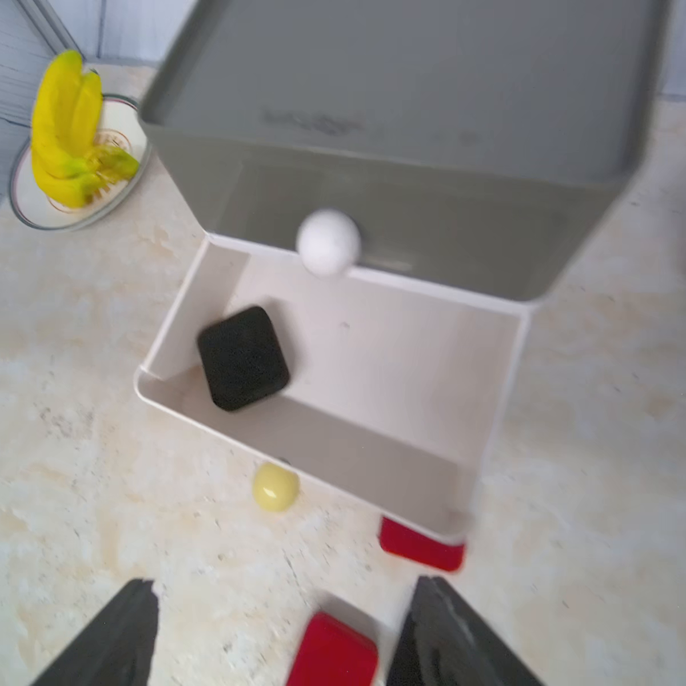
Is the white knob small enough across to fit a 6.4 cm opening?
yes
